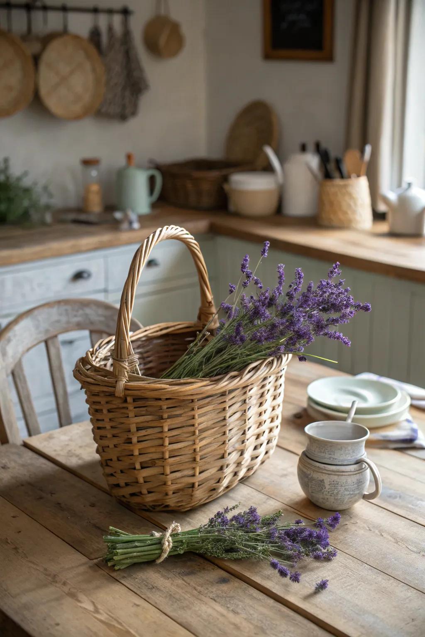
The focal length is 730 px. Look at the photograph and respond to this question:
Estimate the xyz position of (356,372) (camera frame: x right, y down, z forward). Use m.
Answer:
(0.50, 0.19, 2.53)

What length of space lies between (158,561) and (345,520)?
0.29m

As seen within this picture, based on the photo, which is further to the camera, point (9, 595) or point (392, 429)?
point (392, 429)

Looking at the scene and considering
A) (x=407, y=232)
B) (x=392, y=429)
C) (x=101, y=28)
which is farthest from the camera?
(x=101, y=28)

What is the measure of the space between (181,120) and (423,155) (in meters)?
1.29

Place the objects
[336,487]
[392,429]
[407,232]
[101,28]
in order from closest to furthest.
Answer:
[336,487], [392,429], [407,232], [101,28]

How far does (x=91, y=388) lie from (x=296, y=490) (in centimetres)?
38

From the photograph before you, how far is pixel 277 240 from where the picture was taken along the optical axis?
2697mm

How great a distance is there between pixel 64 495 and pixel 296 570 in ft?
1.35

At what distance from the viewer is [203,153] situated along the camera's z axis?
3.76 metres

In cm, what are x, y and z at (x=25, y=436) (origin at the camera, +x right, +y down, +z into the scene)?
(-69, 44, 268)

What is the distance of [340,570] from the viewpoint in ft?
3.19

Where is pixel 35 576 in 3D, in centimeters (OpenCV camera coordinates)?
(-24, 34, 97)

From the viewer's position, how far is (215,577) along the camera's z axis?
37.8 inches

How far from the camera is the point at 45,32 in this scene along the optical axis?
3.06m

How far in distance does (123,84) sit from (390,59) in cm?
118

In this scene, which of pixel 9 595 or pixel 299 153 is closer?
pixel 9 595

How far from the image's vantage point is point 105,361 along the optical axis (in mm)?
1195

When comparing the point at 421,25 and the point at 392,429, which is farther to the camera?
the point at 421,25

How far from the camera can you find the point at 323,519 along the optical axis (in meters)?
1.07

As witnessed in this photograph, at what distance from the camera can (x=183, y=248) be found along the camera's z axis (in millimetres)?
2973

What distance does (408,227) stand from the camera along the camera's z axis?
271cm

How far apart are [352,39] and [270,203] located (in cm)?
73
